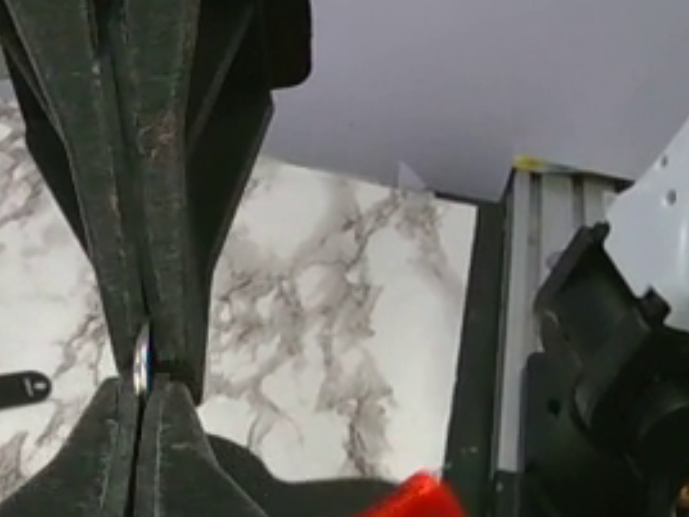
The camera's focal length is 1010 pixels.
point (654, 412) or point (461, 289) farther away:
Point (461, 289)
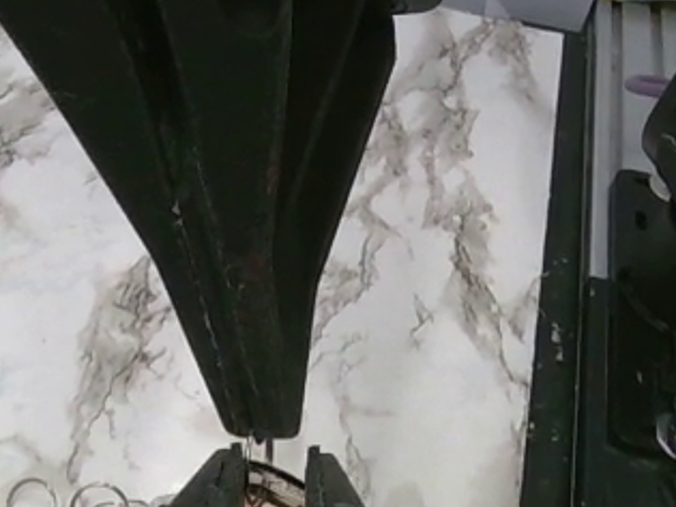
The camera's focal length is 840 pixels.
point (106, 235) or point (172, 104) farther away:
Point (106, 235)
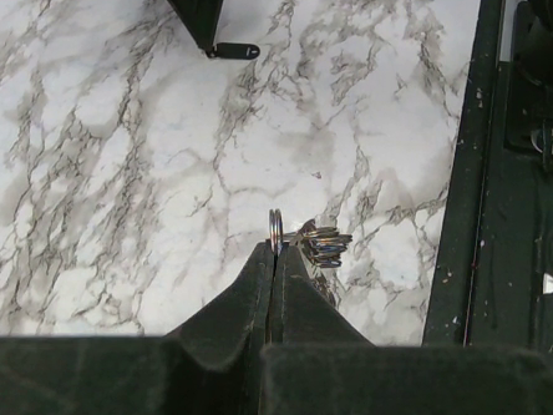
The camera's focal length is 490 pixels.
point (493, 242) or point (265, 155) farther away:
Point (265, 155)
